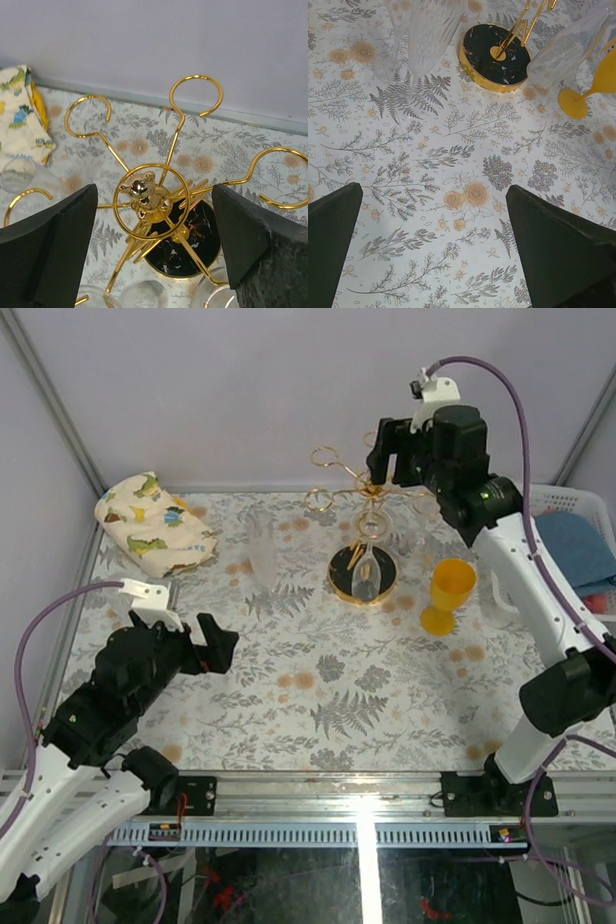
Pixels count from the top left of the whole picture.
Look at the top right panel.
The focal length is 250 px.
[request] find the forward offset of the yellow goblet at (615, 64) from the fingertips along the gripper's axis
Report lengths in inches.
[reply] 11.7
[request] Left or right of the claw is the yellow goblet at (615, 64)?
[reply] right
